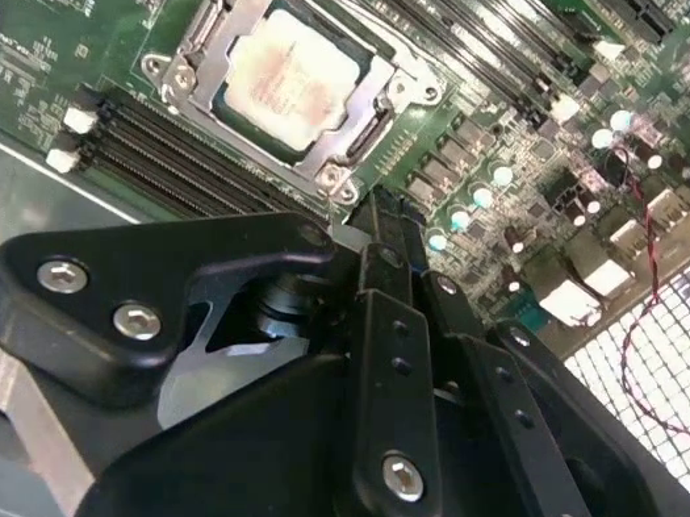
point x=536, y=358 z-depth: 4 in
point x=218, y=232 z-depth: 4 in
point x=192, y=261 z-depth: 3 in
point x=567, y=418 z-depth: 4 in
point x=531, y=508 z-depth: 3 in
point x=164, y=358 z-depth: 3 in
